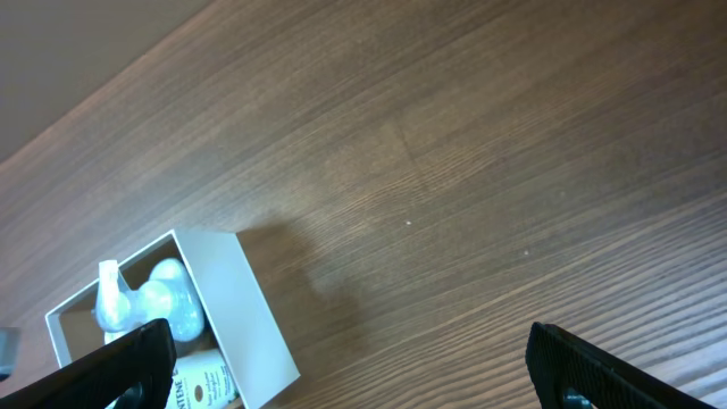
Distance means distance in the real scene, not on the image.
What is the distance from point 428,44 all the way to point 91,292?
45.5 centimetres

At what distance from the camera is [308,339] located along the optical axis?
0.411 m

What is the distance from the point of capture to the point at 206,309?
0.334m

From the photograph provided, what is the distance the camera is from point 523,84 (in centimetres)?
38.2

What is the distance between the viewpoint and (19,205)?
0.559 meters

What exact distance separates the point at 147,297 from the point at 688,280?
0.474 meters

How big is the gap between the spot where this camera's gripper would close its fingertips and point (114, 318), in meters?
0.274

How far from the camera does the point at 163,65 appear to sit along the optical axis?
0.515 m

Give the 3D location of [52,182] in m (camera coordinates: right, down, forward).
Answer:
(-0.460, -0.031, 0.546)

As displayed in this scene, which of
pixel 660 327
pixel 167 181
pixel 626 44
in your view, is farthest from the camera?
pixel 167 181

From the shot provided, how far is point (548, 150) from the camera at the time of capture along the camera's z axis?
368mm

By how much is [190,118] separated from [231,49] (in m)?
0.107

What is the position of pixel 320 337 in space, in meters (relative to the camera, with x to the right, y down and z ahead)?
(-0.043, 0.149, 0.407)

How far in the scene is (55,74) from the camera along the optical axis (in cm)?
49.6

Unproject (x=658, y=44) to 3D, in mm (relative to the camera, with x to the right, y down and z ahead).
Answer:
(288, -153, 353)

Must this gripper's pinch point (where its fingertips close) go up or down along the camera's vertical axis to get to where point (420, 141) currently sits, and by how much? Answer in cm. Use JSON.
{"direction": "up", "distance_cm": 10.2}

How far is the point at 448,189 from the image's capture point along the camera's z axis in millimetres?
390

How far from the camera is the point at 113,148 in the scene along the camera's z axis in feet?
1.715

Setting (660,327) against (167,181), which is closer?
(660,327)

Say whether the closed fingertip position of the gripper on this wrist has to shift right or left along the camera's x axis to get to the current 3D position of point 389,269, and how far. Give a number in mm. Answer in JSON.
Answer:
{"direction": "right", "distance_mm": 31}

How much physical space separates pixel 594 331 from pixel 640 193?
0.135 meters

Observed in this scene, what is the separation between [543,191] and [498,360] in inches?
6.77

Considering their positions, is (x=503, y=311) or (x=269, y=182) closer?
(x=503, y=311)

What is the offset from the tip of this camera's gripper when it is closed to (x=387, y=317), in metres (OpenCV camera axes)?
(0.030, 0.086, 0.295)

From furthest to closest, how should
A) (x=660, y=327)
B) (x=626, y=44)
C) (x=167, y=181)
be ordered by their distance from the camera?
(x=167, y=181) → (x=626, y=44) → (x=660, y=327)

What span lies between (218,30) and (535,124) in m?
0.420

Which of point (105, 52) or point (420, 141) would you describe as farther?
point (105, 52)
